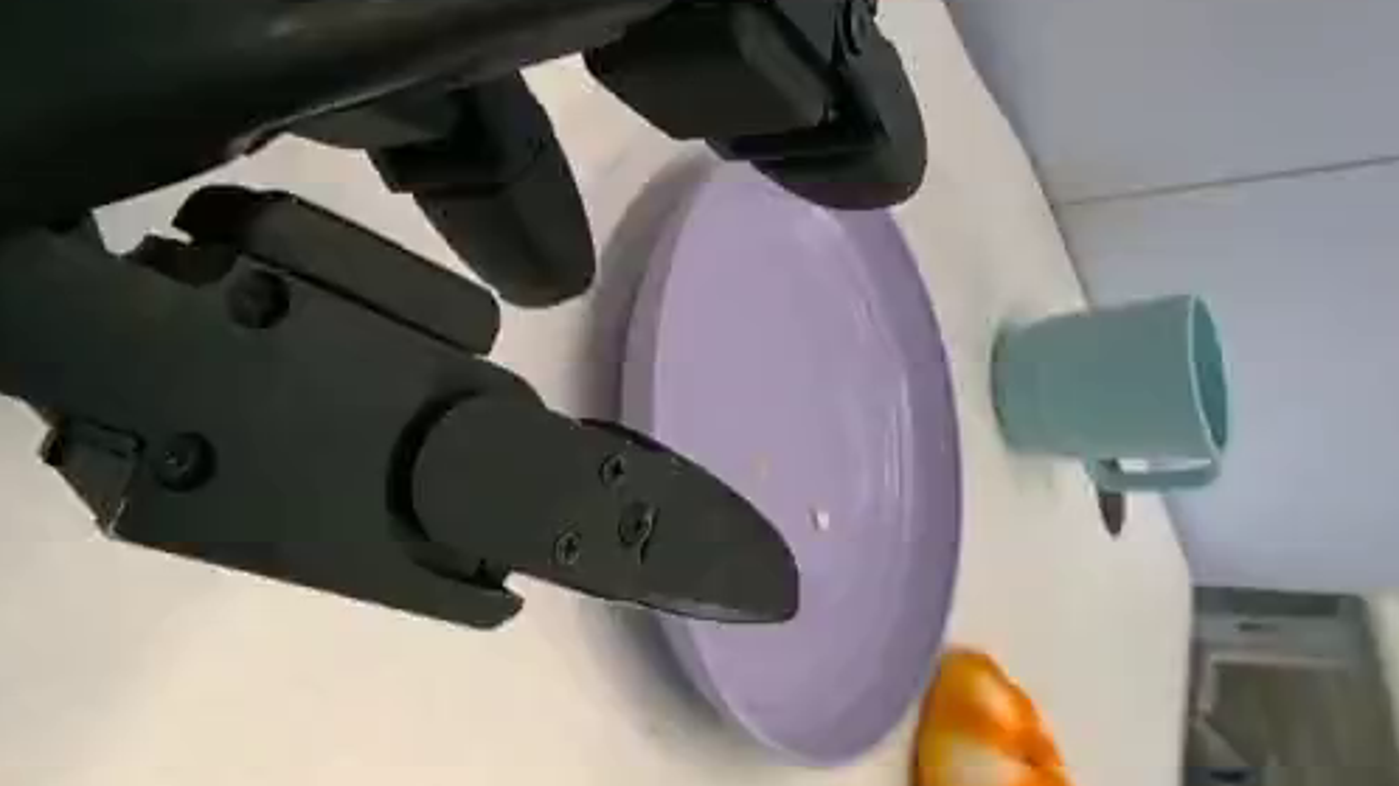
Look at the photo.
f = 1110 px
Would the teal mug go between two walls 300 mm apart?
Answer:
yes
If you stretched a string from the plate @ x=785, y=444 straight to the teal mug @ x=1116, y=394, how long would it be? (in millimetres)
Answer:
approximately 210 mm
How far into the scene is the teal mug, counting from the camera? (in millimetres)
Answer:
approximately 510 mm
